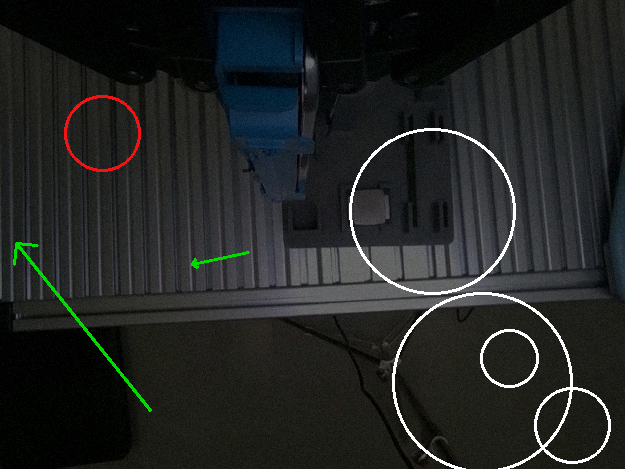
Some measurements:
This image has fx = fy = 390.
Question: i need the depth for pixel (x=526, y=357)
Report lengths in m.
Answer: 1.26 metres

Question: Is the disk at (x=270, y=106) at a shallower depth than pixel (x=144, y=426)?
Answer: yes

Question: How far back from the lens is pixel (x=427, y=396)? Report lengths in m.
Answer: 1.27 metres

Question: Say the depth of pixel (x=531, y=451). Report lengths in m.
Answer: 1.25 metres

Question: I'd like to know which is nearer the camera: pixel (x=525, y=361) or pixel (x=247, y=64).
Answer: pixel (x=247, y=64)

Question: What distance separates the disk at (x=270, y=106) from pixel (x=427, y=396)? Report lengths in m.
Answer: 1.36 metres

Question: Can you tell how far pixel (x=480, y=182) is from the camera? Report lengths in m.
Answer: 0.47 metres

